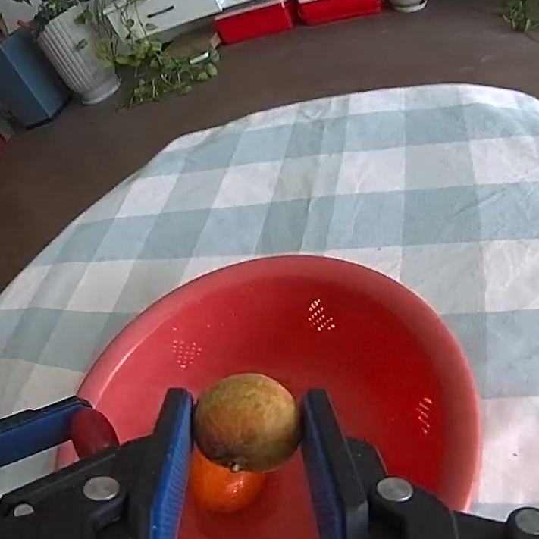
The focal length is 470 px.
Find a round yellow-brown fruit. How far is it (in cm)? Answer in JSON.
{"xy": [244, 423], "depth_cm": 10.8}
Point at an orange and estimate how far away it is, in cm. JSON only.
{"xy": [224, 492], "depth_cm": 19.9}
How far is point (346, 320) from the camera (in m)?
0.23
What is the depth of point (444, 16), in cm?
146.4
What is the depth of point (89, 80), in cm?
204.7
